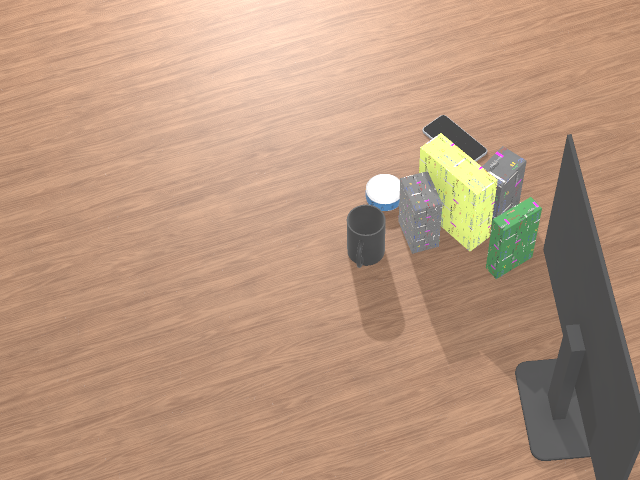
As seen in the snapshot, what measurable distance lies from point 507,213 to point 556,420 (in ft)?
1.404

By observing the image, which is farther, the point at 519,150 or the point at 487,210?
the point at 519,150

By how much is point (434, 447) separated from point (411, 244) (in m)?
0.470

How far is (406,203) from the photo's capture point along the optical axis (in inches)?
103.24

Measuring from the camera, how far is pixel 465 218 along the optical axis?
2.624 m

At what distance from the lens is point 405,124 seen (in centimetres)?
290.9

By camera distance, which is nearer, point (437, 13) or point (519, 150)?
point (519, 150)

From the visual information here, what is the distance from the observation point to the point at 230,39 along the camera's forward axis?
3.084 meters

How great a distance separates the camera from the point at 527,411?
245.8 centimetres

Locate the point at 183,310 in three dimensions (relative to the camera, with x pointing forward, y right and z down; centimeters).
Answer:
(262.9, -29.0, 15.0)

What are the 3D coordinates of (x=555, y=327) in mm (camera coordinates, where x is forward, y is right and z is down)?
(2579, 491, 183)

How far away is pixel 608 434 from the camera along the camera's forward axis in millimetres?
2115

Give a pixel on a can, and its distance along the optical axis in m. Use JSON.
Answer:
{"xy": [383, 192], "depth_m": 2.751}

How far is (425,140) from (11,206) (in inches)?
37.82

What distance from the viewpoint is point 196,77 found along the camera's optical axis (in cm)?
301.3

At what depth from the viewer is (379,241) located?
2.625 m

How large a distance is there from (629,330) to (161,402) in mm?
977

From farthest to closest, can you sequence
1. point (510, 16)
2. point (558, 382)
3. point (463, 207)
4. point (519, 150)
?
point (510, 16) → point (519, 150) → point (463, 207) → point (558, 382)

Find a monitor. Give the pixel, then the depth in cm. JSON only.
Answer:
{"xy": [582, 347], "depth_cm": 222.9}
